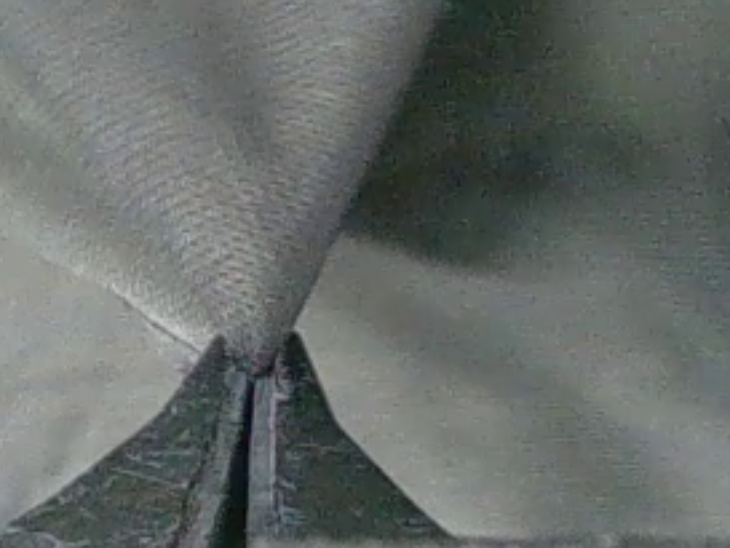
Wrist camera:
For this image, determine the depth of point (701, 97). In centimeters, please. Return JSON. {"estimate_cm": 15.8}
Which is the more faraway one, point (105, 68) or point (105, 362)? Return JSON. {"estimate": "point (105, 362)"}
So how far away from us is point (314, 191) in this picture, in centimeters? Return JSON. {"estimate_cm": 15.4}
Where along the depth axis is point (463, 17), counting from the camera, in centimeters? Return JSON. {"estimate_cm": 16.3}
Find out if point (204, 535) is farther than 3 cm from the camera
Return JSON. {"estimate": true}
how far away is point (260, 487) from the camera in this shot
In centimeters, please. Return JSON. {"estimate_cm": 9.1}
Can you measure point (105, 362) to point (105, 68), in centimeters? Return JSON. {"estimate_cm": 7.8}
